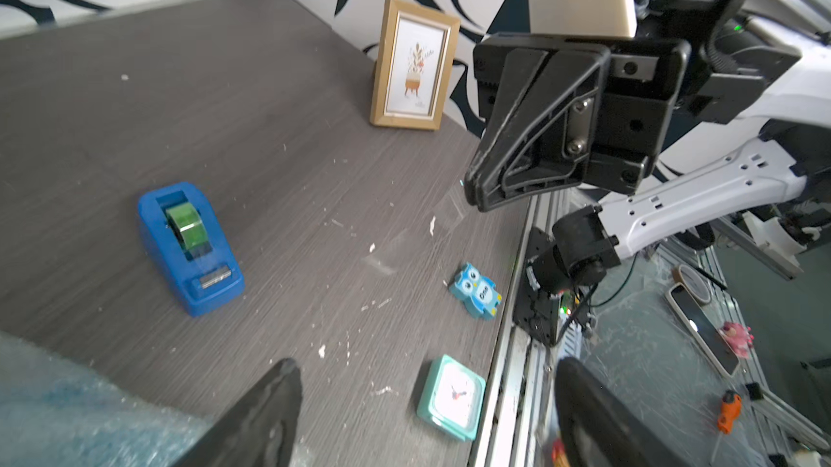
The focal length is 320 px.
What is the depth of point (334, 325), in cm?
36.9
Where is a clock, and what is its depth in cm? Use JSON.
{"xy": [453, 392], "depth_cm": 35.8}
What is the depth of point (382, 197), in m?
0.509
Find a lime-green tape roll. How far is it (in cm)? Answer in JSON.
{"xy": [182, 215], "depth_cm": 30.4}
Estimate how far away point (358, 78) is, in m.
0.670
